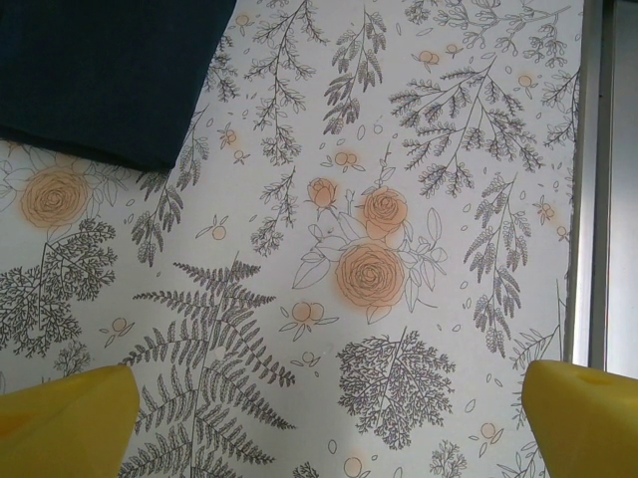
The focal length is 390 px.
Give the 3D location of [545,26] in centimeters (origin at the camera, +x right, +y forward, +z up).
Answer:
(16.1, 27.7, 15.4)

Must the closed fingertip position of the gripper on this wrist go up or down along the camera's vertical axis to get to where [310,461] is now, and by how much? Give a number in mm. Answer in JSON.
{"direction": "down", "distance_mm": 76}

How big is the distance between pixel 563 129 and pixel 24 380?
350 millimetres

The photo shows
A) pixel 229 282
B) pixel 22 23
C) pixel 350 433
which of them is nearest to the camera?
pixel 350 433

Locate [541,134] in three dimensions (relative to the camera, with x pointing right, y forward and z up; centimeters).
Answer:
(14.3, 25.0, 6.8)

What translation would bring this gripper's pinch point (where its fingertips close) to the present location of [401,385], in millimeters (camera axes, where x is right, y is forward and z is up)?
(40, 110, -43)

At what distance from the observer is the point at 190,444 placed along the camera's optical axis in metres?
0.19

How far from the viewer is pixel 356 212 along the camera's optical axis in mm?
232

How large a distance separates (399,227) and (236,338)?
112mm

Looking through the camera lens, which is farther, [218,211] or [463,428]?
[218,211]

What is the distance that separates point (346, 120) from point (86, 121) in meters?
0.16

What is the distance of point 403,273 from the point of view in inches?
8.72

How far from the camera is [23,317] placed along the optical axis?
0.690 ft

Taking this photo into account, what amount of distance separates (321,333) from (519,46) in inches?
9.52

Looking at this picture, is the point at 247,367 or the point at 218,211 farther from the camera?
the point at 218,211

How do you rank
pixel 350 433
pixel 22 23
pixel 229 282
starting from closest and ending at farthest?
1. pixel 350 433
2. pixel 229 282
3. pixel 22 23

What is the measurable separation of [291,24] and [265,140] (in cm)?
9.6

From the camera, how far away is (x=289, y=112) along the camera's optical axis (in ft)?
0.83

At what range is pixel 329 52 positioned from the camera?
0.27 metres

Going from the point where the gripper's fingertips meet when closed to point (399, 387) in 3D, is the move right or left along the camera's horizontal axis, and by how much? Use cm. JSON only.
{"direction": "right", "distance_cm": 3.8}

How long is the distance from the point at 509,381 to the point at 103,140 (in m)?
0.28

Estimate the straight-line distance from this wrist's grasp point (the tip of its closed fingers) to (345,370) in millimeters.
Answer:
117

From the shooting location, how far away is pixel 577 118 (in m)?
0.25

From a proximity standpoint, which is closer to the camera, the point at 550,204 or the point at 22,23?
the point at 550,204

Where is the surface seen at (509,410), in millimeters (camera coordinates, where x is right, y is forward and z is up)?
(98, 201, -89)

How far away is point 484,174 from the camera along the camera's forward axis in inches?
9.49

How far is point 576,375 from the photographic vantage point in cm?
7.9
